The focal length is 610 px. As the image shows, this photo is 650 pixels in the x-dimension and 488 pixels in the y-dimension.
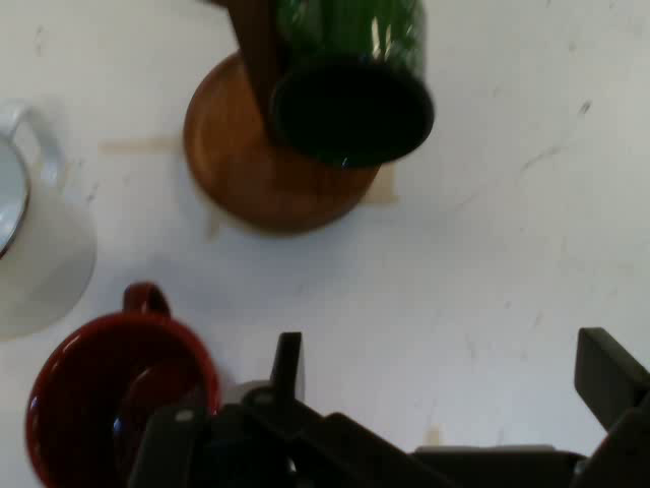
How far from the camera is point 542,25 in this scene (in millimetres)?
467

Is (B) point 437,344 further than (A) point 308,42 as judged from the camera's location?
Yes

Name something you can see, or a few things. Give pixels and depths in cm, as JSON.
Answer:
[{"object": "red mug", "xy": [111, 398], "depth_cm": 38.1}]

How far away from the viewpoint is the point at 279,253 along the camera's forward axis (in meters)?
0.428

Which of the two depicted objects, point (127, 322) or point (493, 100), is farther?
point (493, 100)

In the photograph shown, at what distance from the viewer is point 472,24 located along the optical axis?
1.558 feet

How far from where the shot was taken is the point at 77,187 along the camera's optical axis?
0.464 m

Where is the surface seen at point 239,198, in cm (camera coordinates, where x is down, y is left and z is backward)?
(-3.1, 6.0, -43.0)

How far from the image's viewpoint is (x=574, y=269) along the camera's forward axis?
0.401m

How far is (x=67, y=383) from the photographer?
336mm

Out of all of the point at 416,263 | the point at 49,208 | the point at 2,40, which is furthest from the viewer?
the point at 2,40

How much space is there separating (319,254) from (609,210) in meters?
0.196

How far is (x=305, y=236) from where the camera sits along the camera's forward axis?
0.430m

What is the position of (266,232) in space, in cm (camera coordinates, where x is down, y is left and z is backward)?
(-0.8, 4.2, -43.5)

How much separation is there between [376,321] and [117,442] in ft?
0.585

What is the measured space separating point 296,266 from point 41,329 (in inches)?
7.07

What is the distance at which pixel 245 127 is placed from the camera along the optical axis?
17.63 inches

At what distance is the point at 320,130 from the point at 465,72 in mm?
148
